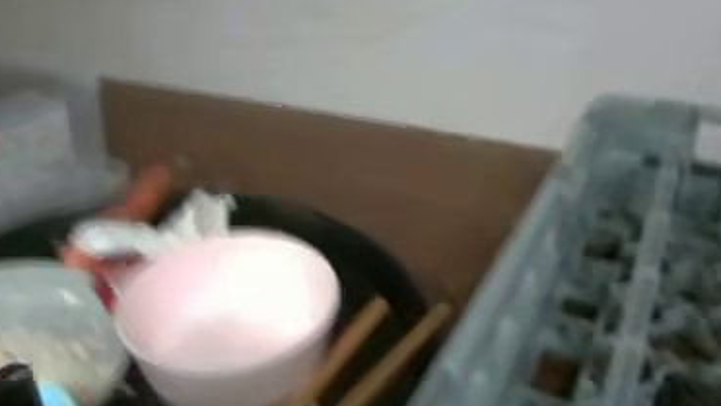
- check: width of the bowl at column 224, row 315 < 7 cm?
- No
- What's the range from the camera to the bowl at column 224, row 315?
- 39.3 cm
